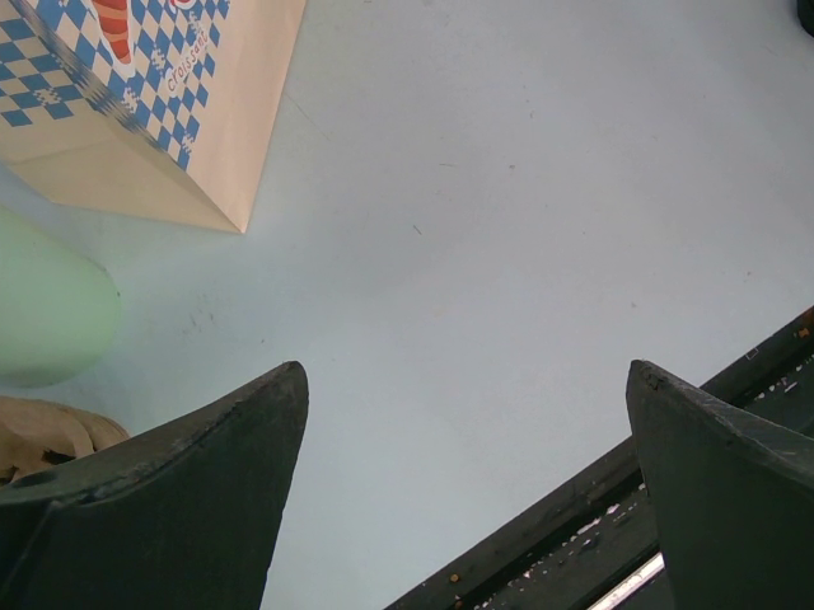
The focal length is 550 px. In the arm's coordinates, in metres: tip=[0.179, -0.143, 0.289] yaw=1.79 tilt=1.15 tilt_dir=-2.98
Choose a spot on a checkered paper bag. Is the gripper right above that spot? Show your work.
Checkered paper bag: pixel (146, 89)
Spot straight below the gripper: (423, 424)
Gap right in the image: about -0.160 m
Gap up in the image: about 0.170 m
Image right, in the arm's axes = (cos(yaw), sin(yaw)) = (cos(1.79), sin(1.79)) = (-0.217, 0.976)
Image up, in the arm's axes = (-sin(yaw), cos(yaw)) = (-0.976, -0.217)
Move = gap right * image right + gap up * image up = -0.160 * (-0.217, 0.976) + 0.170 * (-0.976, -0.217) = (-0.131, -0.193) m
Target = tip + move = (0.179, -0.143) + (-0.131, -0.193) = (0.048, -0.336) m
Distance to move = sqrt((-0.131)^2 + (-0.193)^2) = 0.233 m
Lined up (within 0.02 m)? 0.233 >= 0.02, so no
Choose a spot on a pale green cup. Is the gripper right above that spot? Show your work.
Pale green cup: pixel (19, 305)
Spot straight below the gripper: (423, 424)
Gap right in the image: about -0.236 m
Gap up in the image: about 0.061 m
Image right, in the arm's axes = (cos(yaw), sin(yaw)) = (cos(1.79), sin(1.79)) = (-0.217, 0.976)
Image up, in the arm's axes = (-sin(yaw), cos(yaw)) = (-0.976, -0.217)
Move = gap right * image right + gap up * image up = -0.236 * (-0.217, 0.976) + 0.061 * (-0.976, -0.217) = (-0.008, -0.244) m
Target = tip + move = (0.179, -0.143) + (-0.008, -0.244) = (0.171, -0.387) m
Distance to move = sqrt((-0.008)^2 + (-0.244)^2) = 0.244 m
Lined up (within 0.02 m)? 0.244 >= 0.02, so no
